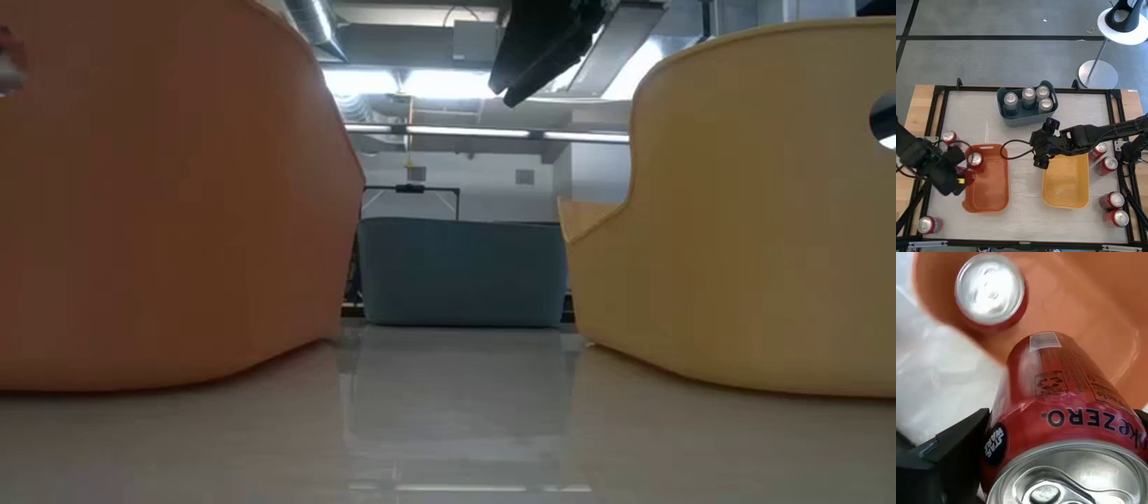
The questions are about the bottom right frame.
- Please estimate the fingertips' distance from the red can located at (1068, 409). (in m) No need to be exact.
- roughly 0.04 m
